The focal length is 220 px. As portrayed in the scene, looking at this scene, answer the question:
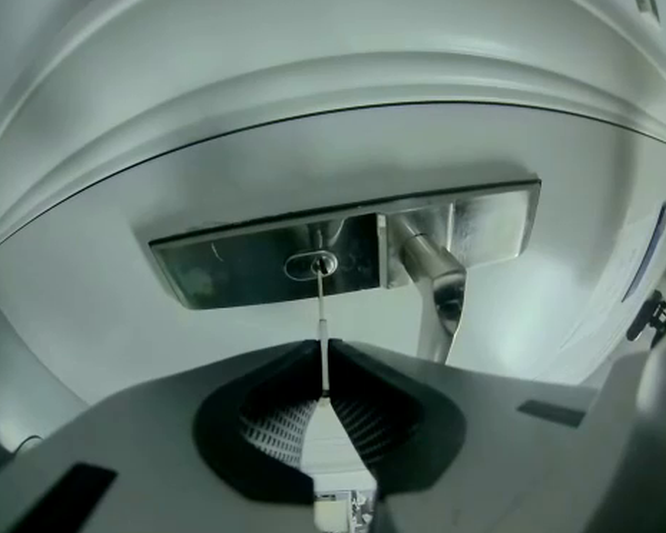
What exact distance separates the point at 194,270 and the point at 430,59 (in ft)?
0.73

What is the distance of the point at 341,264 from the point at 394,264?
39 millimetres

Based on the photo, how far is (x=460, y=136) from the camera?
0.12 m

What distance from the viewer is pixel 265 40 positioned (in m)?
0.08

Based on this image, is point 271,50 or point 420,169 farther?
point 420,169

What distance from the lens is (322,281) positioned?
6.45 inches

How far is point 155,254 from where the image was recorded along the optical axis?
0.14m

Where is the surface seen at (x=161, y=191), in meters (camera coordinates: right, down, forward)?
(-0.123, -0.051, 0.121)

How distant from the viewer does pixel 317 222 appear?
138 mm

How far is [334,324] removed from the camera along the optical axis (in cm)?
21.0

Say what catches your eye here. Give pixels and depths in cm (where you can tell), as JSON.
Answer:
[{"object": "keyhole", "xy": [317, 264], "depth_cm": 15.5}, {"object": "door handle", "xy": [434, 282], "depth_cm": 12.0}, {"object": "key", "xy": [320, 310]}, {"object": "lock plate", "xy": [222, 271], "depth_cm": 15.3}, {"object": "pale door", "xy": [242, 175], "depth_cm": 12.4}]

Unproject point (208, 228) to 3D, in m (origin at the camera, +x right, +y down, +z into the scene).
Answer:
(-0.091, -0.026, 0.141)

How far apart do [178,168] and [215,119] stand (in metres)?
0.04

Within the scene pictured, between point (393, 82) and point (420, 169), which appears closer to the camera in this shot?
point (393, 82)

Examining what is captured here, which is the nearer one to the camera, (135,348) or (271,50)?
(271,50)

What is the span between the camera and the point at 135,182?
115mm

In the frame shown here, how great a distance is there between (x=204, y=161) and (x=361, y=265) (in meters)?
0.13

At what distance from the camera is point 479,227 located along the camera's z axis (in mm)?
149
